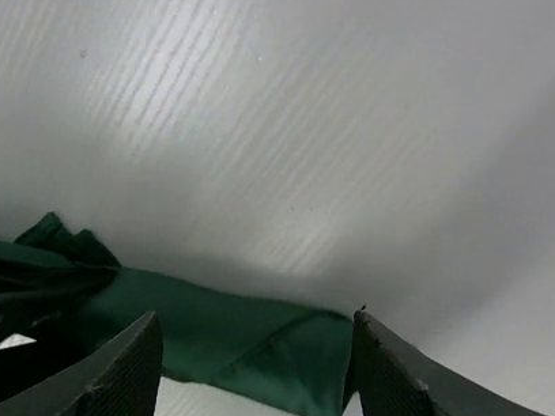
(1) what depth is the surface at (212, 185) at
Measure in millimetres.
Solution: 227
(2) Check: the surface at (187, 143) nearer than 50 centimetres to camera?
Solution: Yes.
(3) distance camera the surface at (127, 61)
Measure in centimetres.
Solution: 22.0
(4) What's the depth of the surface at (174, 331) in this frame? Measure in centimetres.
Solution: 22.1
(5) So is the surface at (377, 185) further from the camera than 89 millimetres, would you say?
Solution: Yes.
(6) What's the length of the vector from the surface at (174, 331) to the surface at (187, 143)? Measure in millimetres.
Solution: 79
